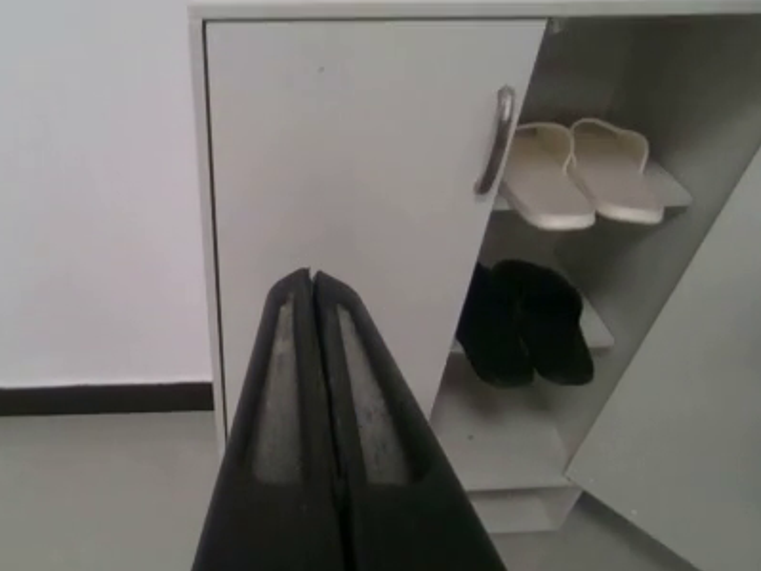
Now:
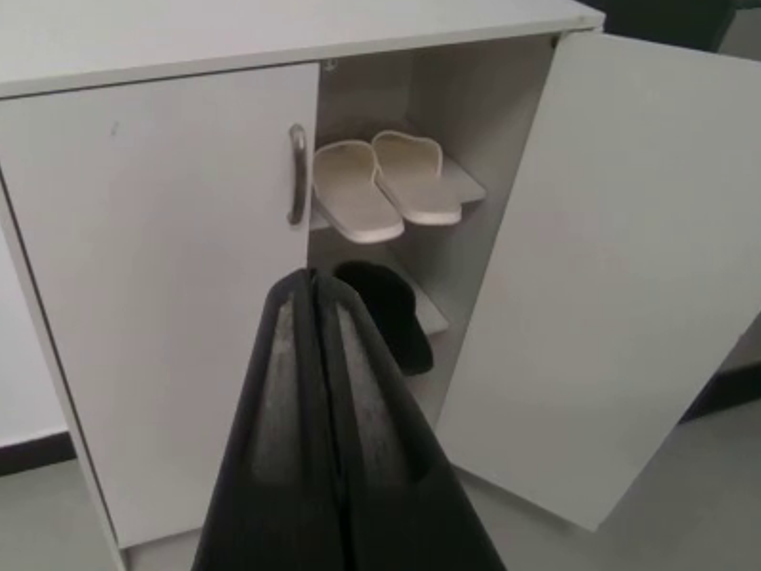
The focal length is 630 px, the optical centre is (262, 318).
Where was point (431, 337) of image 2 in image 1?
[595, 351]
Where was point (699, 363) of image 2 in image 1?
out of view
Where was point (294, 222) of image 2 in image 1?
[481, 192]
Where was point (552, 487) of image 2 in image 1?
[705, 541]
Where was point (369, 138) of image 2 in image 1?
[568, 123]
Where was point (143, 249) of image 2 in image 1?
[324, 196]
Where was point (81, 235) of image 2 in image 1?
[268, 172]
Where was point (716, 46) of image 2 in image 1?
out of view
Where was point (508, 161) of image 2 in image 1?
[730, 165]
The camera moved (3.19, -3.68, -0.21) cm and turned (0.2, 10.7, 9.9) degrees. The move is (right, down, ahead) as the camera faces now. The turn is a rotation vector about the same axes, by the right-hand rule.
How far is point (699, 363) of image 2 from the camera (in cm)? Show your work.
Match in image 1: out of view, so can't triangulate
Depth ~ 59.5 cm
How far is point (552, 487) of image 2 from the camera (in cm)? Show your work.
Match in image 1: (705, 541)
Lens distortion: small
With the camera's turn undone = (705, 541) rotated by (-0.2, -10.7, -9.9) degrees = (576, 458)
Shift in y = 458 - 487 = -29 px
Pixels from centre = 458 - 318 = 140 px
Depth = (focal length * move down - pixels from centre * move ahead) / shift = (630 * (-3.68) - 140 * (-0.21)) / (-29) = (-2318.4 - (-29.4)) / (-29) = -2289 / (-29) = 78.9 cm
